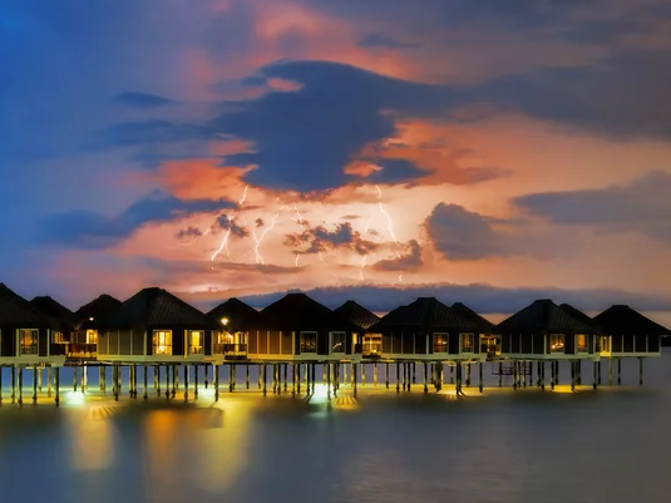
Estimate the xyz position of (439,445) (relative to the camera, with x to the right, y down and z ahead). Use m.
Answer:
(5.09, 9.51, 52.61)

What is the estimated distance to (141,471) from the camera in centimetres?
4478

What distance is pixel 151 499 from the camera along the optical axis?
3839 centimetres

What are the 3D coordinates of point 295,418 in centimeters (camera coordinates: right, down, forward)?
(-241, 1001, 6465)

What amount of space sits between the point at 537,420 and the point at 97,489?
3189 cm

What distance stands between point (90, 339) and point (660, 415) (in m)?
39.7

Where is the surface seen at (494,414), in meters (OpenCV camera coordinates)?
(10.08, 10.32, 68.04)

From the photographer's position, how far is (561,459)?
4866 centimetres

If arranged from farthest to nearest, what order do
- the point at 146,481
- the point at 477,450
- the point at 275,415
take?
the point at 275,415
the point at 477,450
the point at 146,481

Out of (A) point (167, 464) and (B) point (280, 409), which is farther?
(B) point (280, 409)

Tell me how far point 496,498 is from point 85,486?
1572cm

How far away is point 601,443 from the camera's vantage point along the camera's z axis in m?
54.7

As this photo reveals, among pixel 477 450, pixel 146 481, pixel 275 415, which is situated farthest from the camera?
pixel 275 415

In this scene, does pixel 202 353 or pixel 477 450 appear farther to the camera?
pixel 202 353

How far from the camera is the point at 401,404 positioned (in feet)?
245

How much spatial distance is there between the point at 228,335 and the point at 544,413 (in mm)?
22679

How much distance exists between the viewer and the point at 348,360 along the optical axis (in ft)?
246

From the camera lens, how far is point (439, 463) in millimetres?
47176

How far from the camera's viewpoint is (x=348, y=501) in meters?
38.4

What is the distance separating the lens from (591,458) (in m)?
49.5

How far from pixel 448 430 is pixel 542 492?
18.8m

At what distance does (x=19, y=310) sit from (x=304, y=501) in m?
31.7

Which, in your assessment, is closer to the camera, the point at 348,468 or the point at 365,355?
the point at 348,468
